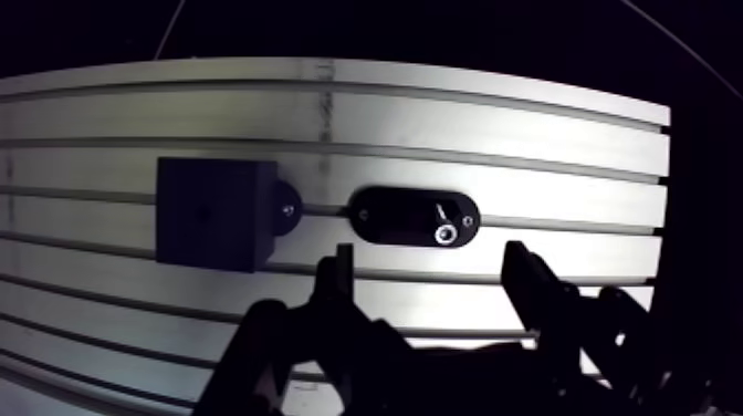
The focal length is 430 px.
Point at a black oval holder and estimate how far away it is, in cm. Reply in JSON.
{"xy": [415, 217], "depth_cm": 32.5}
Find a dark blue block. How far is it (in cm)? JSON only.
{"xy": [210, 211], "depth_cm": 27.3}
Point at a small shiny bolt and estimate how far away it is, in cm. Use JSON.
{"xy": [445, 234], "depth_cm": 29.8}
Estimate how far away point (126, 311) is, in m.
0.35
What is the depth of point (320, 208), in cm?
34.8
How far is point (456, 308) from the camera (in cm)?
34.8
